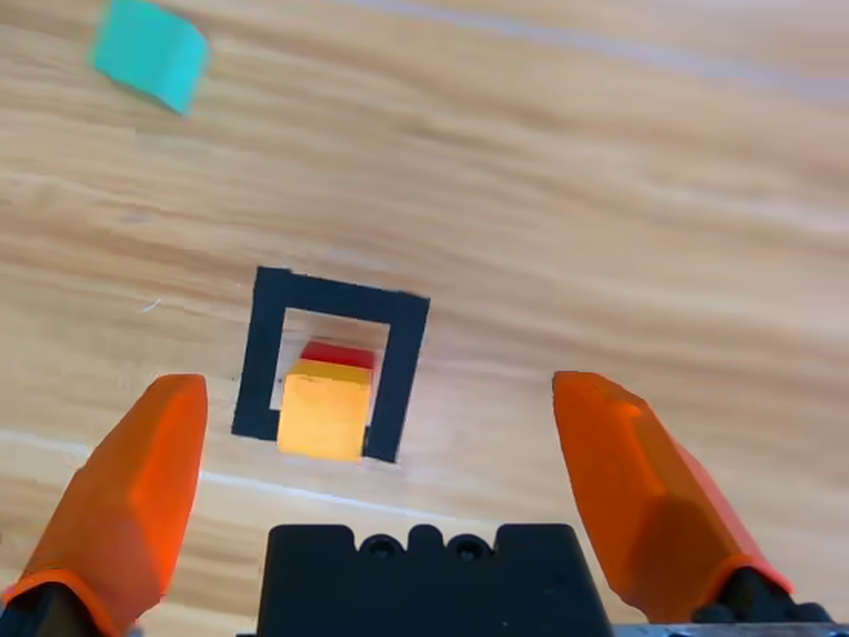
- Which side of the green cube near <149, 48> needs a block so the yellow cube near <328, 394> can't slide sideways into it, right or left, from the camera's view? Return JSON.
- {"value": "right"}
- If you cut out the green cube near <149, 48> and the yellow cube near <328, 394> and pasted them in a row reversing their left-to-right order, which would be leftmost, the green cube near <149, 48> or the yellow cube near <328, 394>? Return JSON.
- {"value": "the yellow cube"}
